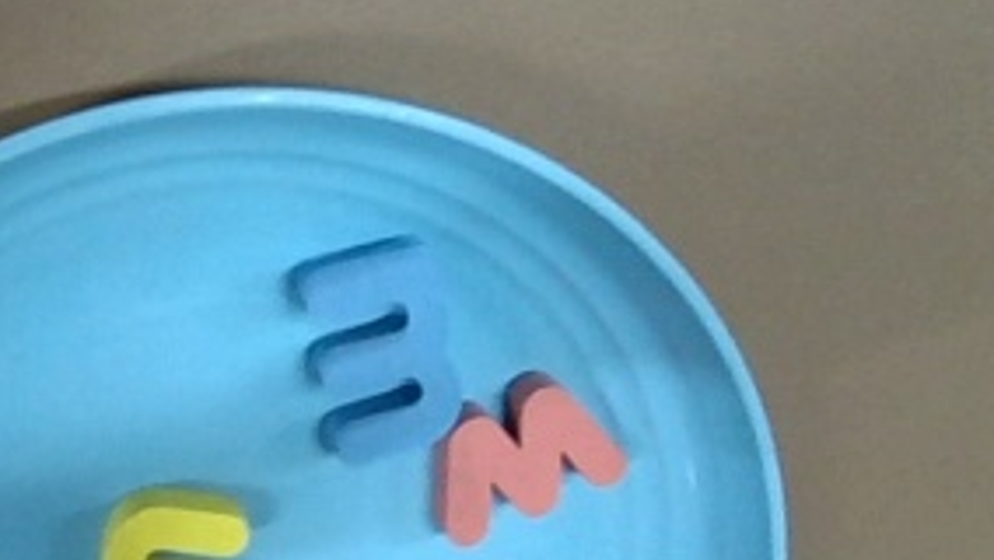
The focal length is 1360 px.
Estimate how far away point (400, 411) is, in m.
0.239
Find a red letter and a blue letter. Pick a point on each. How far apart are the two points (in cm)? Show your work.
Red letter: pixel (523, 460), depth ≈ 24.1 cm
Blue letter: pixel (383, 348), depth ≈ 23.5 cm
Difference across the image ≈ 3.3 cm
Depth difference = 24.1 - 23.5 = 0.6 cm
Straight-line distance = √(difference across the image² + depth difference²) = √(3.3² + 0.6²) = 3.4 cm
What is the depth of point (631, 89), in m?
0.235
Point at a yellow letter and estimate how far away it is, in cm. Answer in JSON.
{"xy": [162, 544], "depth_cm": 23.2}
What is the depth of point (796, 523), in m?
0.269
